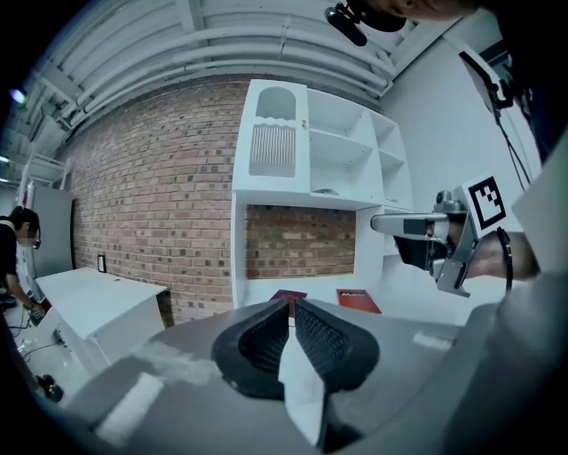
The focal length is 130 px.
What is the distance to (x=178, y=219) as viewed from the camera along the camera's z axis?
699 millimetres

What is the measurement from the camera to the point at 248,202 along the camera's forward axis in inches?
26.43

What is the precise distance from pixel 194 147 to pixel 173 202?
1.287 feet

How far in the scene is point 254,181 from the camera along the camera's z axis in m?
0.471

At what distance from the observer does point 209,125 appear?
71.9 cm

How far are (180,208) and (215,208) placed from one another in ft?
0.774

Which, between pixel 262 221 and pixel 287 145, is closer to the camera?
pixel 287 145

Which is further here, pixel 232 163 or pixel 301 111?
pixel 232 163

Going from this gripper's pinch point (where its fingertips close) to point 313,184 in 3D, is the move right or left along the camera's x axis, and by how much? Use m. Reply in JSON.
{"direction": "right", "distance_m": 0.153}

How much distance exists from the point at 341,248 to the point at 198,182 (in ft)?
3.364

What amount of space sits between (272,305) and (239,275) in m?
0.516

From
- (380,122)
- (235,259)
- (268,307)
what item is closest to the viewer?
(268,307)

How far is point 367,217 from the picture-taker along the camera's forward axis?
69.6cm

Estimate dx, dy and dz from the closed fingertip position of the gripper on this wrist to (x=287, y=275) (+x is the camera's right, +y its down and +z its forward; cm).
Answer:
(-0.5, 23.1, 70.1)

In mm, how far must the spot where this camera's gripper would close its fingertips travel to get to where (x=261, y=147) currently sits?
548

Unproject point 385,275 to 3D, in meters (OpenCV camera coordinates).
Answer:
(0.694, 0.325, 0.787)

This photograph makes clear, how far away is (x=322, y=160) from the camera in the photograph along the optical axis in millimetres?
774

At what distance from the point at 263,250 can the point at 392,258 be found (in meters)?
0.855

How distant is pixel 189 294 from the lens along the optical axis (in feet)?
2.317

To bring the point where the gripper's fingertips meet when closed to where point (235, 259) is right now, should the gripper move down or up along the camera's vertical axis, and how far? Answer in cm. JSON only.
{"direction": "down", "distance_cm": 5.9}

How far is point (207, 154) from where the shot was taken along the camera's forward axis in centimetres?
72.4

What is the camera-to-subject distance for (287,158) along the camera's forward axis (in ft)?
1.638

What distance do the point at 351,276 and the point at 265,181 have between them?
758 millimetres

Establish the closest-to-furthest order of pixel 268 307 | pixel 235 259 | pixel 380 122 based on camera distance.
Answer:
1. pixel 268 307
2. pixel 235 259
3. pixel 380 122

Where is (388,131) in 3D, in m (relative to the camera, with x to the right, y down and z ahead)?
(0.734, -0.708, 0.698)

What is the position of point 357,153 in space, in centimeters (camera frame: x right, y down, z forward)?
(40.7, -44.2, 65.9)
